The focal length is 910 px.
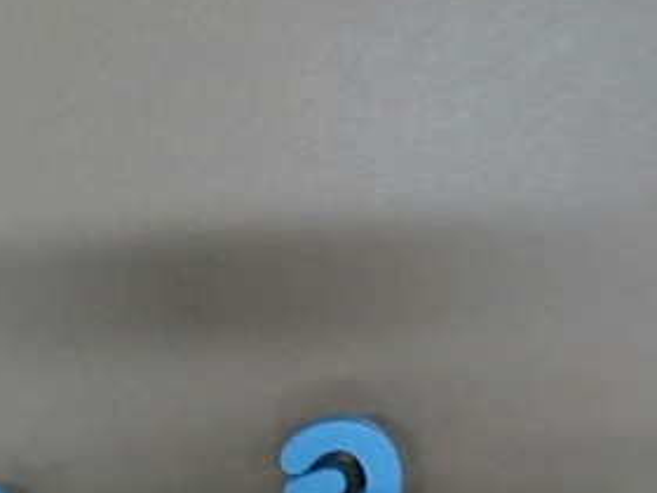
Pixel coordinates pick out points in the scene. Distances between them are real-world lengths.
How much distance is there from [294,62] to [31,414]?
11.8 cm

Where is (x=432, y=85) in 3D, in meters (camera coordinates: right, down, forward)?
(0.028, -0.042, 0.241)

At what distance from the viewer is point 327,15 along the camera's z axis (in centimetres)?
24.2

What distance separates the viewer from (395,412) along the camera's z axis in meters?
0.247

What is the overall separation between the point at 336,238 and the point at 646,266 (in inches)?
3.32

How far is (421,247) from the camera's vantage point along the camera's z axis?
244 mm

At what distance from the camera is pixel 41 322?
25.1cm

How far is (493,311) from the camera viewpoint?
243mm

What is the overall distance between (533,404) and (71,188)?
0.137 meters

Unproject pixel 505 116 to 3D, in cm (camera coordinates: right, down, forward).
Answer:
(4.7, -3.4, 24.0)

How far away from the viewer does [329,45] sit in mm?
242

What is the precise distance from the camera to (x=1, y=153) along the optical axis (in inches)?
9.80

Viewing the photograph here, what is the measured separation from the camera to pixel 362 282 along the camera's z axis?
0.804 feet

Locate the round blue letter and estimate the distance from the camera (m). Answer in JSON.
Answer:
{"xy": [343, 482], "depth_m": 0.240}
